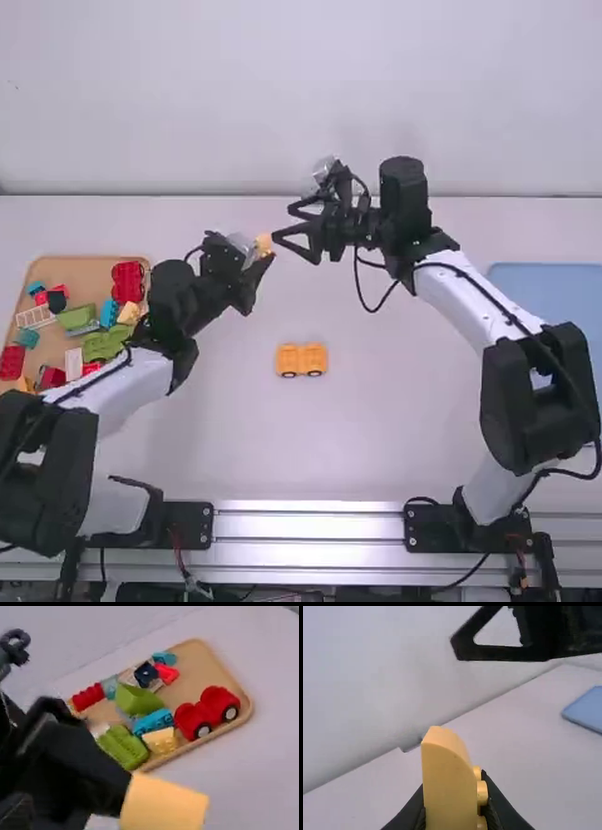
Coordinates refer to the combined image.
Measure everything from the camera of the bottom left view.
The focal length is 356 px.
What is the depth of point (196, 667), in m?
0.651
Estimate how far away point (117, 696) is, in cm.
56.7
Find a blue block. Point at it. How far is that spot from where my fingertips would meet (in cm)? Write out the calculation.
Where the fingertips would meet: pixel (171, 810), depth ≈ 9.5 cm
Blue block: pixel (152, 722), depth ≈ 53.1 cm
Ahead = object depth - fingertip depth = 53.1 - 9.5 = 43.6 cm
Right of the fingertips ≈ -2.6 cm
Down from the fingertips ≈ 2.7 cm
Distance = sqrt(ahead^2 + right^2 + down^2) = sqrt(43.6^2 + (-2.6)^2 + 2.7^2) = 43.8 cm
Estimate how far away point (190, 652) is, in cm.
69.3
